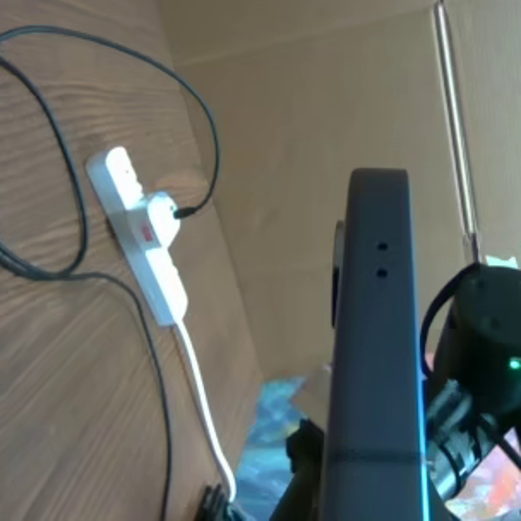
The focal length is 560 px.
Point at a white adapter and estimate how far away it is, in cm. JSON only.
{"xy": [144, 223], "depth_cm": 58.0}
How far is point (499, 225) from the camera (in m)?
1.016
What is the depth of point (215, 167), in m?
0.977
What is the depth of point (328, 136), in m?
0.963
